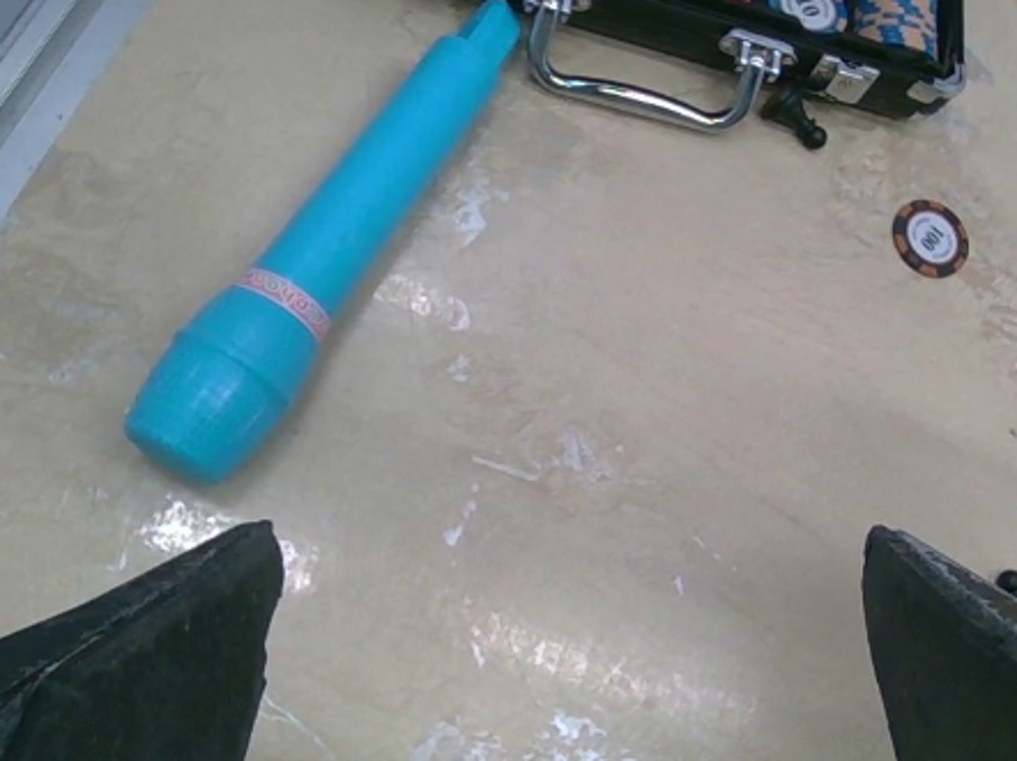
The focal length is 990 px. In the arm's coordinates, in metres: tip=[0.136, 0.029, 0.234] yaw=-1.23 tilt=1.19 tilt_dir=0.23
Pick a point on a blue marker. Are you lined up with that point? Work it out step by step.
Blue marker: pixel (212, 403)
Going straight down, the gripper lands at: (436, 649)
Gap right in the picture ≈ -0.081 m
Gap up in the picture ≈ 0.072 m
Picture right, in the arm's axes = (cos(yaw), sin(yaw)) = (cos(-1.23), sin(-1.23)) = (0.334, -0.942)
Picture up, in the arm's axes = (-sin(yaw), cos(yaw)) = (0.942, 0.334)
Move = gap right × picture right + gap up × picture up = -0.081 × (0.334, -0.942) + 0.072 × (0.942, 0.334) = (0.041, 0.100) m
Goal = tip + move = (0.136, 0.029) + (0.041, 0.100) = (0.177, 0.129) m
Distance to move = √(0.041² + 0.100²) = 0.108 m
Lined up (within 0.02 m)? 0.108 ≥ 0.02, so no
